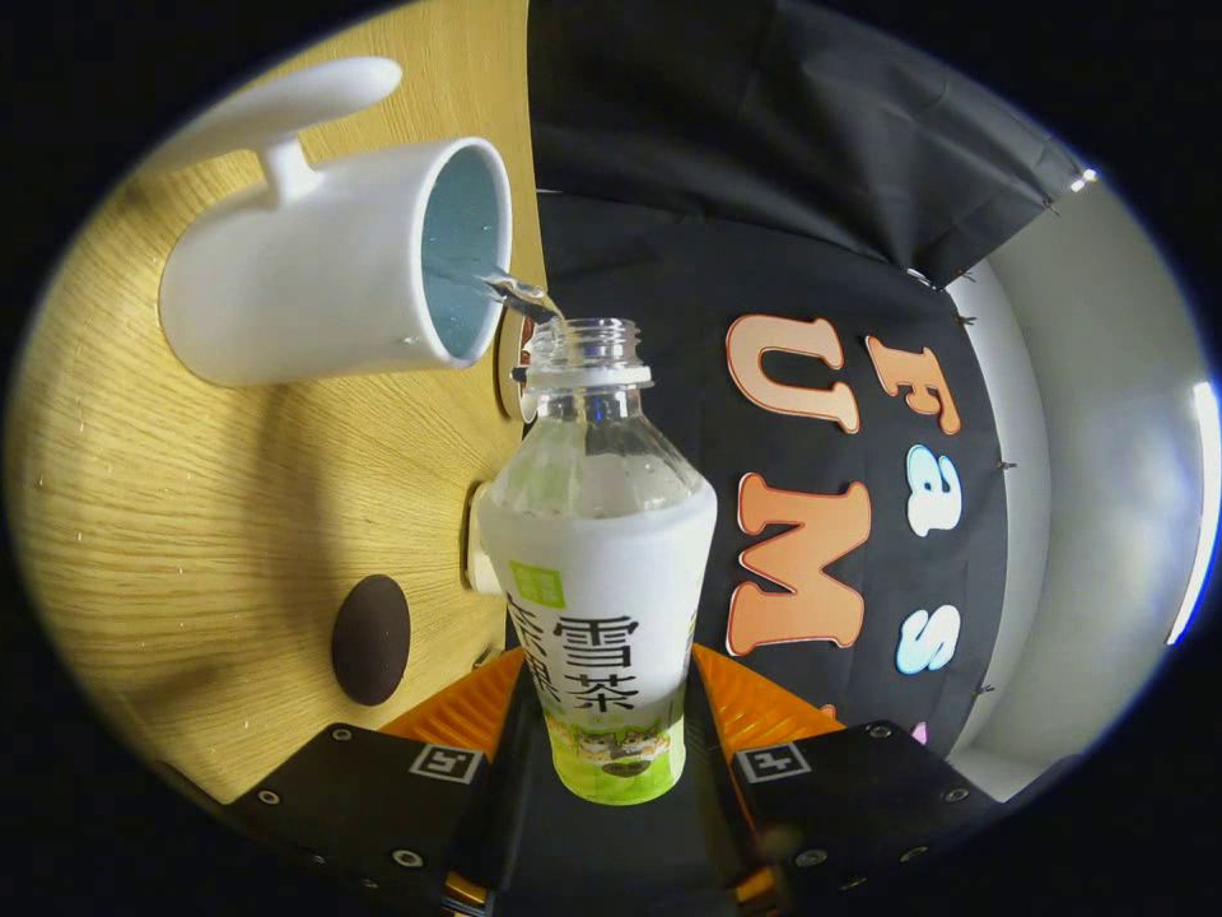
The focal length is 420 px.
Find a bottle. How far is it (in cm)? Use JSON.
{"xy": [600, 501], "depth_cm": 8.1}
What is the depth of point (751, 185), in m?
0.700
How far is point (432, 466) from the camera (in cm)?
32.3
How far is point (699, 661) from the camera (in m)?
0.124
